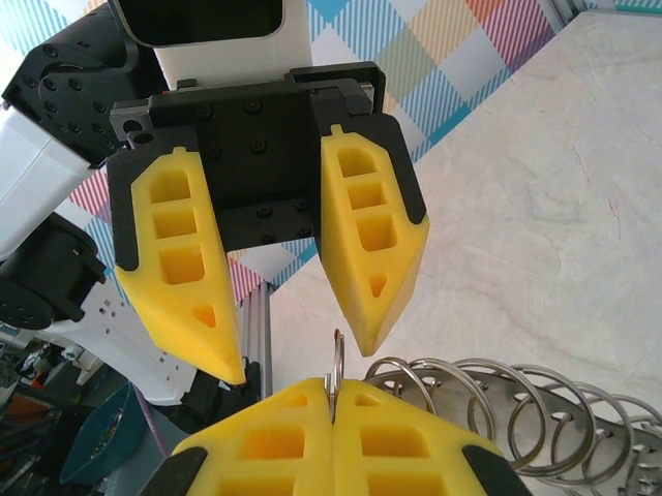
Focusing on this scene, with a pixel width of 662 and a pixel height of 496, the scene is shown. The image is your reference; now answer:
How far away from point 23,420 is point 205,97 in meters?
3.778

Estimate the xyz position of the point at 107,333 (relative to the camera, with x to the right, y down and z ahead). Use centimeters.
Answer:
(-23.5, 9.0, 43.3)

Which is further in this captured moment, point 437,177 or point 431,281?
point 437,177

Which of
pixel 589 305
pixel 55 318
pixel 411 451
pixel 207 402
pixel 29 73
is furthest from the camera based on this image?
pixel 207 402

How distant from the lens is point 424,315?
0.487 meters

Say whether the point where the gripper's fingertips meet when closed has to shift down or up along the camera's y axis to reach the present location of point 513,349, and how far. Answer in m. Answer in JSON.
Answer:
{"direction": "down", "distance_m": 0.060}

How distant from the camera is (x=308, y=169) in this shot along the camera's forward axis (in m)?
0.156

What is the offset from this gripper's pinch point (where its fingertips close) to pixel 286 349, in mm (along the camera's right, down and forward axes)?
(-67, 129, 570)

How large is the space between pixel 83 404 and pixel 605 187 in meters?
3.931

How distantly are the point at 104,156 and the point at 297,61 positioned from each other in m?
0.148

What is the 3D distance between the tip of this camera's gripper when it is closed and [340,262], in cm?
4.3

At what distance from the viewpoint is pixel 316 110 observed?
13.1 cm

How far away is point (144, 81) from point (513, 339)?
1.217 feet

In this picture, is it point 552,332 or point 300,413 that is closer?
point 300,413

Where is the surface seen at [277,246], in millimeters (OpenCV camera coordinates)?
(-99, -6, 832)

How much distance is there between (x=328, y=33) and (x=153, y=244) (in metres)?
0.624

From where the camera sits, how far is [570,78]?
21.21 inches

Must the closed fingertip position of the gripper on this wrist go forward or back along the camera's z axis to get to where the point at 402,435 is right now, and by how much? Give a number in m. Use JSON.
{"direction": "back", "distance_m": 0.022}

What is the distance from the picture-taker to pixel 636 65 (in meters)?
0.470

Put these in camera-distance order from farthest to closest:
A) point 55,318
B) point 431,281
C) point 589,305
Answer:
point 431,281, point 55,318, point 589,305

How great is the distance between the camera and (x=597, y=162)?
0.432 m

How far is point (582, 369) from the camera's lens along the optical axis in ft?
1.079

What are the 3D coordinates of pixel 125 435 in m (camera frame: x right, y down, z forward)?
(-0.406, 0.378, 0.817)

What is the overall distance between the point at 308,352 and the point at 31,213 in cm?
41.6

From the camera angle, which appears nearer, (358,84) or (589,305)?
(358,84)

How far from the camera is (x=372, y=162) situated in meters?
0.125

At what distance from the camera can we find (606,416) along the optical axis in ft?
0.986
